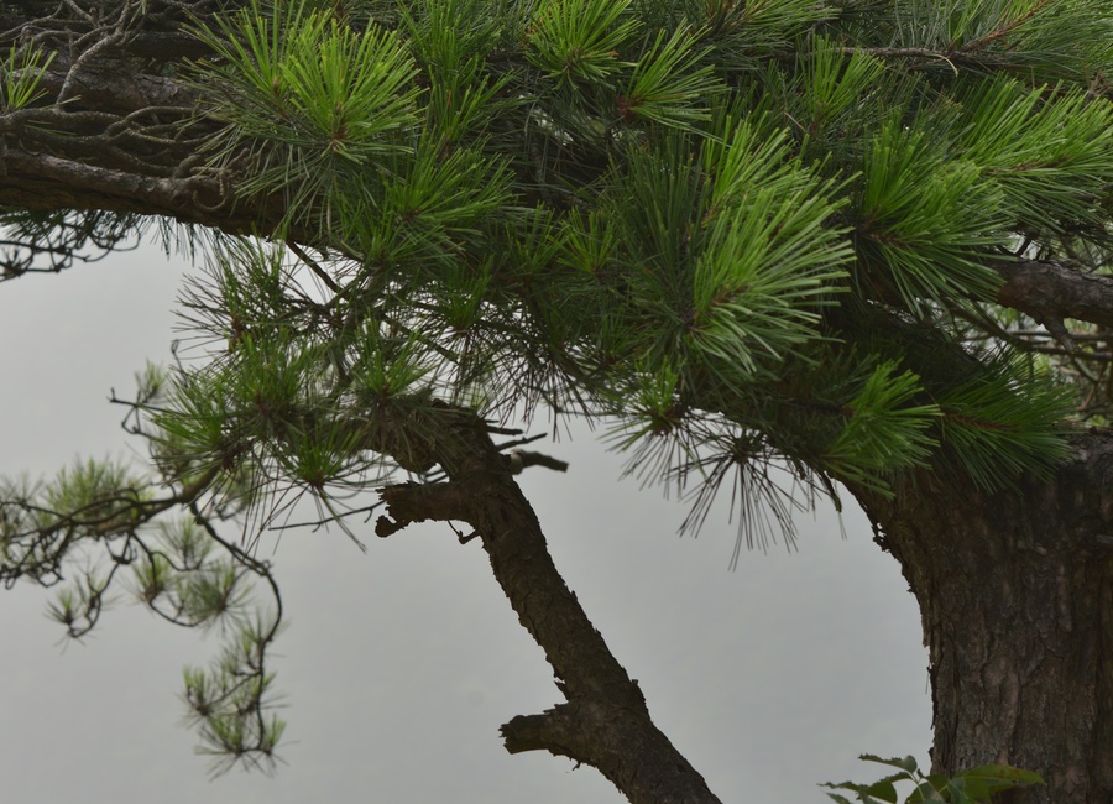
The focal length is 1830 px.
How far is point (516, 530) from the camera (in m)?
1.59
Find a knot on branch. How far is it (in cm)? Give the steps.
Pixel: (422, 505)
Edges: (376, 520), (471, 497)
Size in the image = sqrt((471 - 376)^2 + (520 - 497)^2) = 98 px
True size ≈ 8.5 cm
Depth = focal length * true size / size in the image = 1830 * 8.5 / 98 = 158.7 cm
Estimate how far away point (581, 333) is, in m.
1.24
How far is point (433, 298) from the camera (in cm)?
123.4
